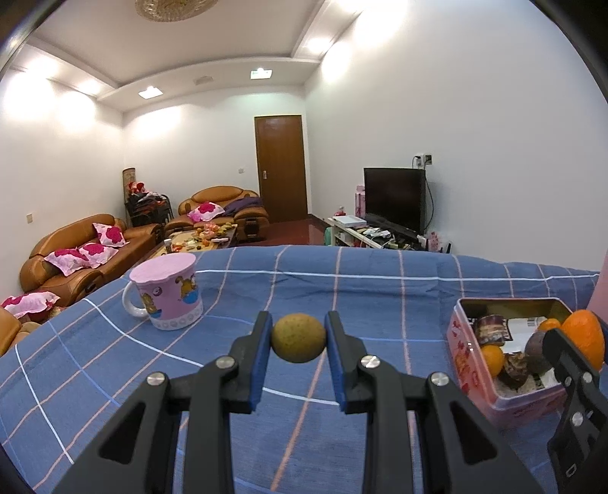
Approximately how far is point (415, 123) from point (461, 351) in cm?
177.7

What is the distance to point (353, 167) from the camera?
98.55 inches

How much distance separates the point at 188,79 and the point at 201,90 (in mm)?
563

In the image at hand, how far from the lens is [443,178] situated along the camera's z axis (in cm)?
125.1

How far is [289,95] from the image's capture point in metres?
3.65

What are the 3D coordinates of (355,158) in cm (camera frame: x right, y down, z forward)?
(65.8, -115.5, 241.4)

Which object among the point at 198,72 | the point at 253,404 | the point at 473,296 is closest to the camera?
the point at 253,404

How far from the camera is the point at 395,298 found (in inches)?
10.93

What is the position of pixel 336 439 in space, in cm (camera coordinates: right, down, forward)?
(3.0, 13.6, 13.7)

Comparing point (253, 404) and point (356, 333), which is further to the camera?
point (356, 333)

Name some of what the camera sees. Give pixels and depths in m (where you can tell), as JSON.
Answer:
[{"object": "cloth-covered table", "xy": [342, 281], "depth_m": 0.308}, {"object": "pink tin box", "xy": [471, 374], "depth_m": 0.141}, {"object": "dark purple fruit", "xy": [536, 351]}, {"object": "orange", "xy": [582, 341]}, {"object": "pink lidded mug", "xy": [165, 294], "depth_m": 0.257}, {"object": "small yellow-green round fruit", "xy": [298, 338], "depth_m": 0.102}]

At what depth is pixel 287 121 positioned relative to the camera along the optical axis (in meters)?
3.81

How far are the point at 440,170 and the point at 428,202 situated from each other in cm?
26.3

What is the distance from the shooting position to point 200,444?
0.135 ft

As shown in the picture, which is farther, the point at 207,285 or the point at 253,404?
the point at 207,285

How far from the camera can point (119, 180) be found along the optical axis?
10.588 feet

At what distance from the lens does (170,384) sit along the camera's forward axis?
0.07 metres

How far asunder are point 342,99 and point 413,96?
1366 mm
